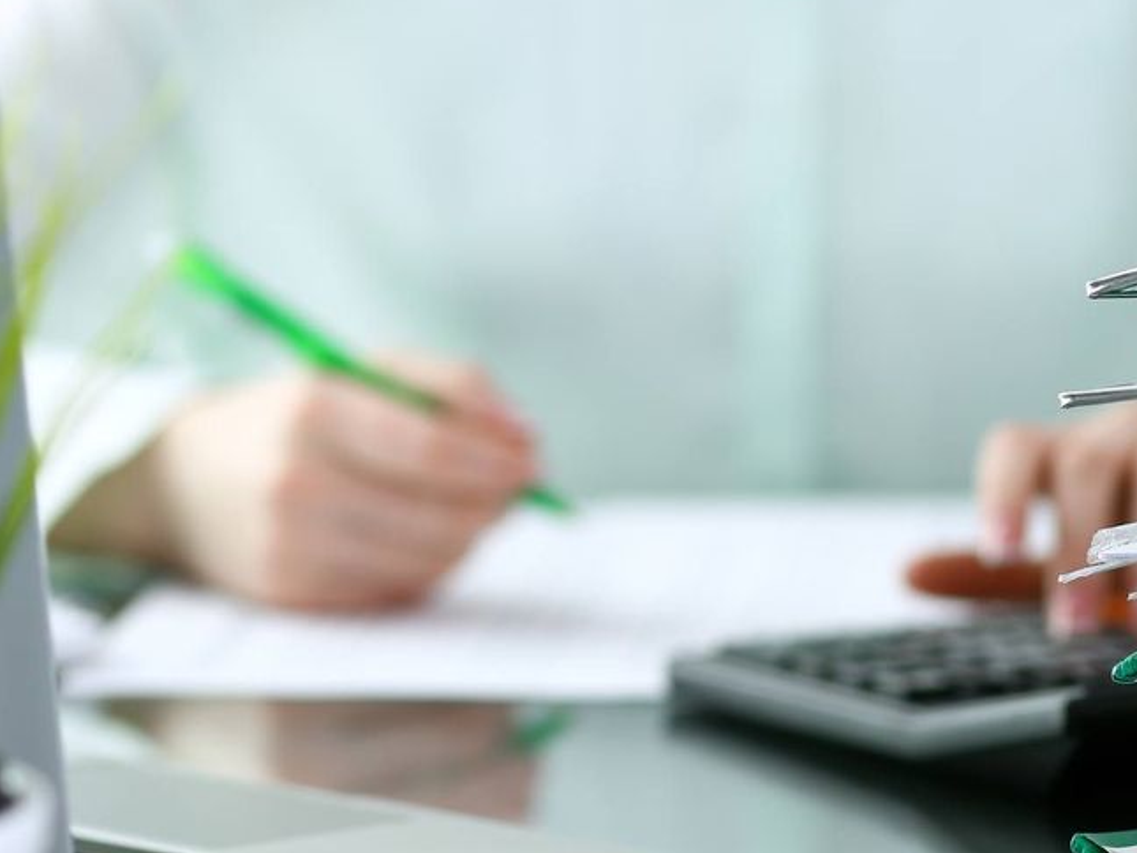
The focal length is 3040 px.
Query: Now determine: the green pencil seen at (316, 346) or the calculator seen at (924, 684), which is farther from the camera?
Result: green pencil
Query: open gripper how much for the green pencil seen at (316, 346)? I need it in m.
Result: 0.010
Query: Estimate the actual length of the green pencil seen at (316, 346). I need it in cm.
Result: 15.5
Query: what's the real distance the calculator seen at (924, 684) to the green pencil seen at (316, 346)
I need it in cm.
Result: 36.5
